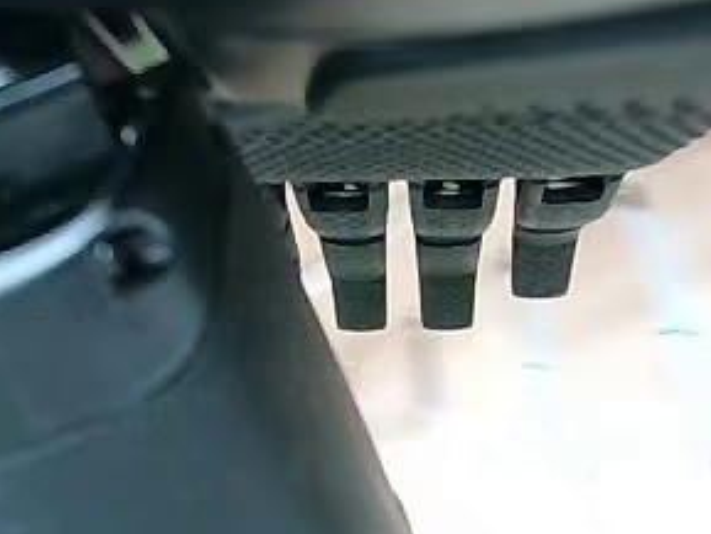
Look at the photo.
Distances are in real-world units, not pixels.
<question>What's the distance between point [225, 412] and point [55, 264]? Reply in plain English.</question>
<answer>Close to 0.6 inches.</answer>
<question>Range to point [134, 33]? Reply in plain English.</question>
<answer>It's roughly 2.1 inches from the lens.</answer>
<question>Point [225, 412] is how far from the camera? Reply in plain English.</question>
<answer>It's about 2.2 inches away.</answer>
<question>Estimate how far from the lens point [89, 249] is. Reply in plain English.</question>
<answer>1.9 inches or so.</answer>
<question>How far apart are point [89, 249] and point [289, 419] in real space, point to point? Reply in plain English.</question>
<answer>Around 0.8 inches, point to point.</answer>
<question>Distance from camera to point [45, 284]: does it exceed 1 inch? True or false?</question>
<answer>true</answer>
<question>How far off is point [129, 424] from whoever took this picture? Reply in plain English.</question>
<answer>Depth: 2.1 inches.</answer>
<question>depth of point [289, 419]
Reply in plain English.</question>
<answer>The camera is 2.3 inches from point [289, 419].</answer>
